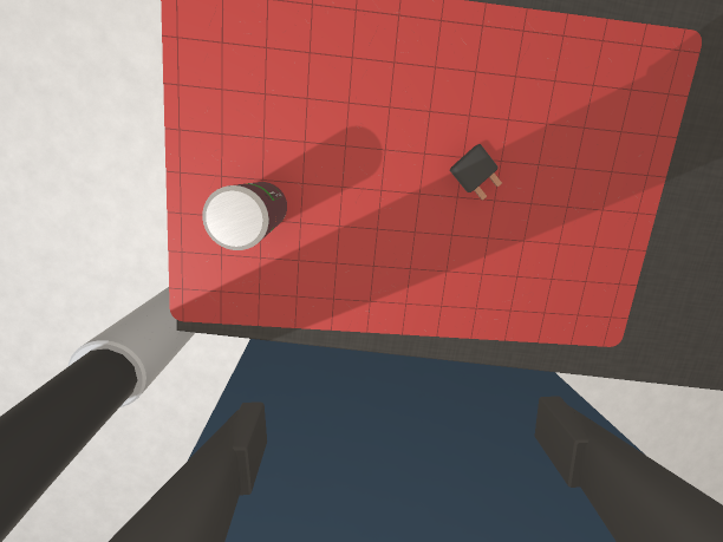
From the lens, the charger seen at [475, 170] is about 42.8 centimetres away.
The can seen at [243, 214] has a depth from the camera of 30.9 centimetres.
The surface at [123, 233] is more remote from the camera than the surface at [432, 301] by 86.7 centimetres.
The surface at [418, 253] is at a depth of 46.4 centimetres.
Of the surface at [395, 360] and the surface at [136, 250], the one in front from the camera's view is the surface at [395, 360].
